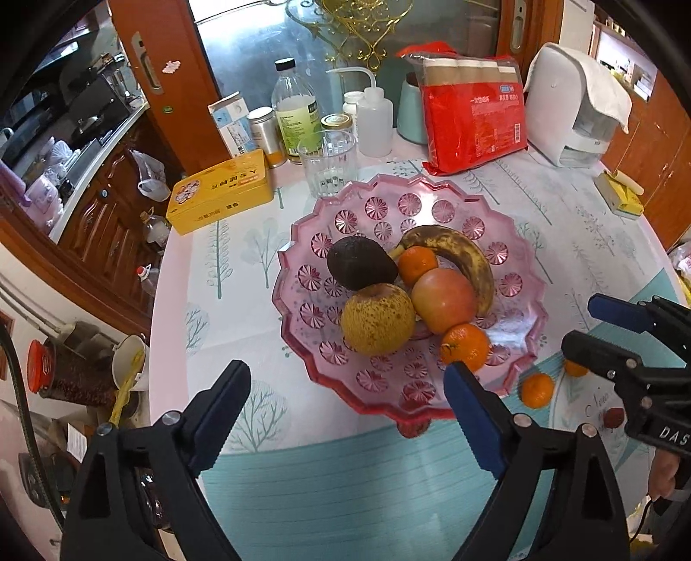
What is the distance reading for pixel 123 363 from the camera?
2.974 ft

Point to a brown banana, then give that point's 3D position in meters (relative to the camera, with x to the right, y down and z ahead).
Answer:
(458, 255), at (0.127, -0.042, 0.274)

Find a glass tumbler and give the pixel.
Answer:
(328, 162)

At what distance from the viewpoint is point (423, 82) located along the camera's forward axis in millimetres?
291

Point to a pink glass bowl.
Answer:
(302, 225)

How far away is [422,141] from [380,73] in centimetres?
17.0

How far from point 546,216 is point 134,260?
5.251 feet

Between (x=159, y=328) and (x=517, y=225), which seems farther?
(x=517, y=225)

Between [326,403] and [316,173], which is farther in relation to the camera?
[316,173]

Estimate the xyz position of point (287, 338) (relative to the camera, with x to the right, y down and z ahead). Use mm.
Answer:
(-48, 39, 219)

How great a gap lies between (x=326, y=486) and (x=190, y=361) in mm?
219

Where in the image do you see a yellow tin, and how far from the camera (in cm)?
(223, 192), 35.8 cm

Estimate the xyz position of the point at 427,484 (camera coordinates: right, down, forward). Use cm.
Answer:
(8.4, 19.3, 20.7)

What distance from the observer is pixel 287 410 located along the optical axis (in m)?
0.256

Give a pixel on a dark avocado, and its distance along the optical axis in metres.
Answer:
(361, 263), 0.257 metres

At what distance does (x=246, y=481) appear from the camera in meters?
0.219

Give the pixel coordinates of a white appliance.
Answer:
[575,104]

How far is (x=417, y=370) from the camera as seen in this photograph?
0.781 feet

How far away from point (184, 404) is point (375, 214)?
13.21 inches

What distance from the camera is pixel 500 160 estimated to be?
42.0 centimetres

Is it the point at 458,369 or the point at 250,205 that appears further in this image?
the point at 250,205

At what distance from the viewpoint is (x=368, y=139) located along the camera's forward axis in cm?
40.5

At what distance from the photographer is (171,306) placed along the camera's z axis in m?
0.329
